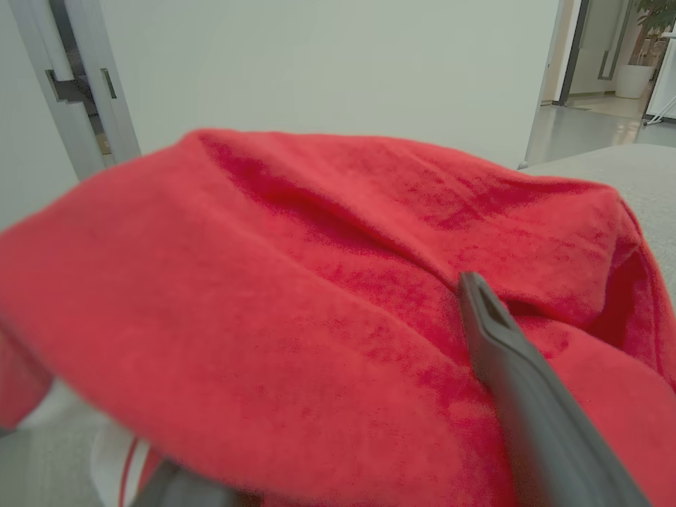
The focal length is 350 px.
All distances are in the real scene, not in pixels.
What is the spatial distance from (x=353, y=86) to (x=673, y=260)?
1.728 ft

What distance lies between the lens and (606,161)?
506 mm

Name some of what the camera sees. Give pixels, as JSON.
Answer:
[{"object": "clothing", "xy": [278, 282]}]

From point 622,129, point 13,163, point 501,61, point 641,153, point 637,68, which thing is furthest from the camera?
point 637,68

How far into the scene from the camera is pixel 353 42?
1.879 feet

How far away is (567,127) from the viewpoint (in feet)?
8.05

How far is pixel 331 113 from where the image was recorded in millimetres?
611

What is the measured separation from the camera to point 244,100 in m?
0.54

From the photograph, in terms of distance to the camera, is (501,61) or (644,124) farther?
(644,124)

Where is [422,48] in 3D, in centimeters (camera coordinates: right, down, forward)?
(16.1, -38.9, 63.5)

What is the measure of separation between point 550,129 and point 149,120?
2740 millimetres

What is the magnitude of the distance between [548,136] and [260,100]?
237.1 cm

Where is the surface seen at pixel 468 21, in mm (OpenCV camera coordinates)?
(259, -464, 653)

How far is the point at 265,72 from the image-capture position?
53.2 cm

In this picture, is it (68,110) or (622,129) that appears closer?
(68,110)

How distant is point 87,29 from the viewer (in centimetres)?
42.3

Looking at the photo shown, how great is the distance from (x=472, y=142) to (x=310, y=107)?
1.410 feet

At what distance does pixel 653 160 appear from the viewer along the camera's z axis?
1.669ft
